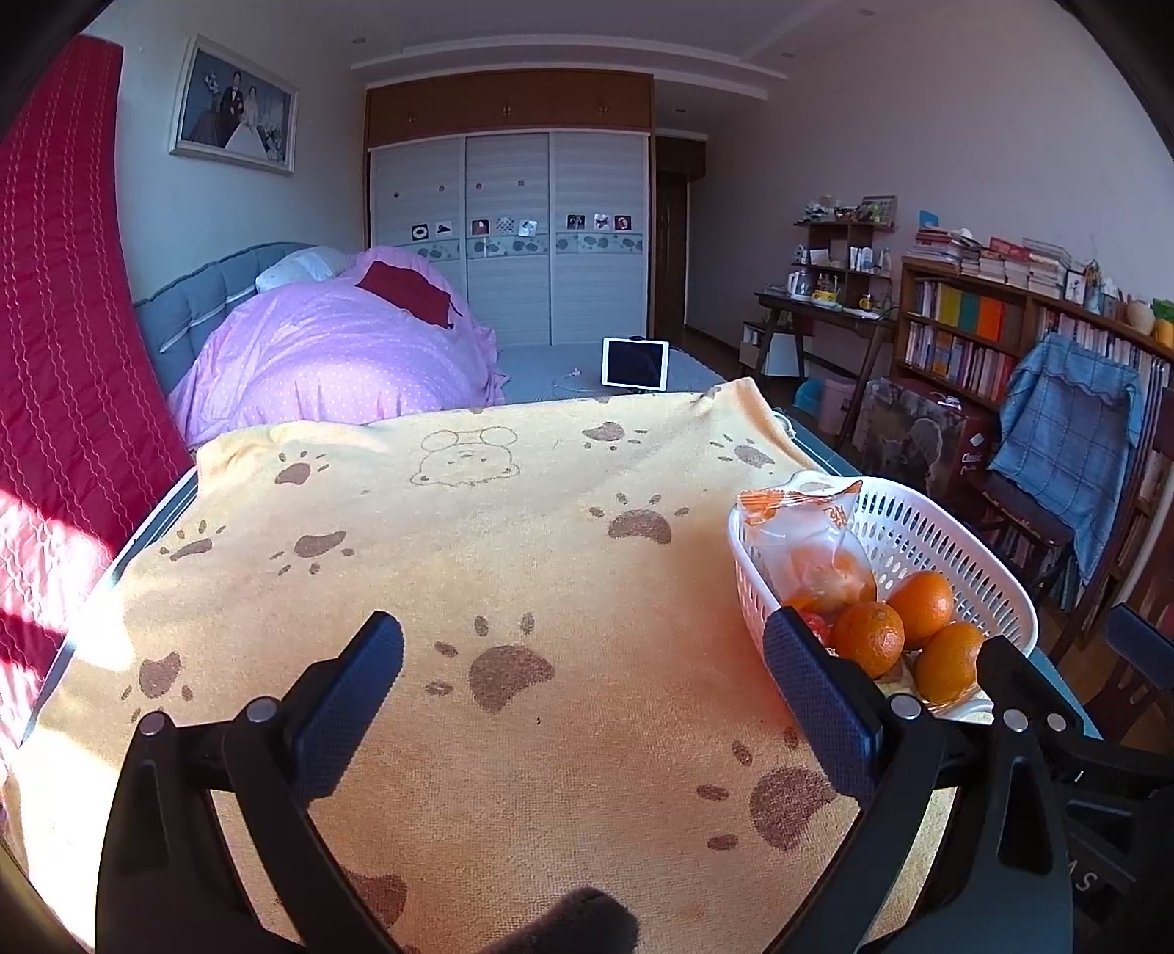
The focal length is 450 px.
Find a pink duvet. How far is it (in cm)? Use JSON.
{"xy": [303, 349], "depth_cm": 93.7}
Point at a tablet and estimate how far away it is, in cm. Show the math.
Location: (637, 362)
Edges: (602, 361), (667, 366)
Size in pixels = √((667 - 602)² + (366 - 361)²) = 65 px
True size ≈ 22.6 cm
Depth = focal length × true size / size in pixels = 450 × 22.6 / 65 = 156.5 cm
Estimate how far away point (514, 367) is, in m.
2.092
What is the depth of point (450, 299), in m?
1.954
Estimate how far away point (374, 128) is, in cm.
259.2
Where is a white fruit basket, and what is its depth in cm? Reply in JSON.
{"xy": [907, 534], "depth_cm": 24.5}
